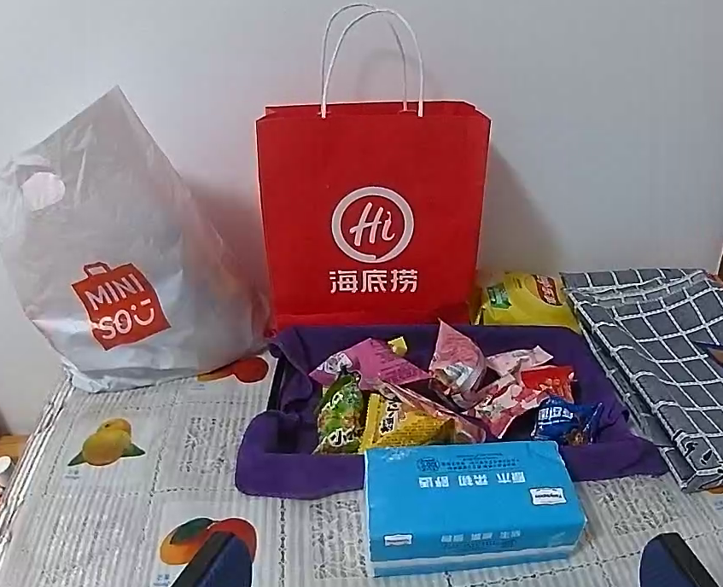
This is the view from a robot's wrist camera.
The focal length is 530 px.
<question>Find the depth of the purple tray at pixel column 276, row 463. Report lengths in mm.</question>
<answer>410 millimeters</answer>
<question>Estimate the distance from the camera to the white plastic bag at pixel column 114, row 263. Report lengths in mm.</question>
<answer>483 millimeters</answer>
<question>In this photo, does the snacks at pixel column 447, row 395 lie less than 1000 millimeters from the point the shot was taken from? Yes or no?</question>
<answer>yes</answer>
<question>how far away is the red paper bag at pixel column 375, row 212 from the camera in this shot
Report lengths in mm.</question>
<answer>540 millimeters</answer>
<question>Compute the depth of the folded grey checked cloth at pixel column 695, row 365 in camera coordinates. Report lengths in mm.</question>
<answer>527 millimeters</answer>
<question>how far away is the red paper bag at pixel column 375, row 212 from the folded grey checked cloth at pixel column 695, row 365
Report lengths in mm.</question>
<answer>411 millimeters</answer>
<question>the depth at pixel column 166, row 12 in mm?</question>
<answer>536 millimeters</answer>
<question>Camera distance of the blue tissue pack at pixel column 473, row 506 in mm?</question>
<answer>332 millimeters</answer>
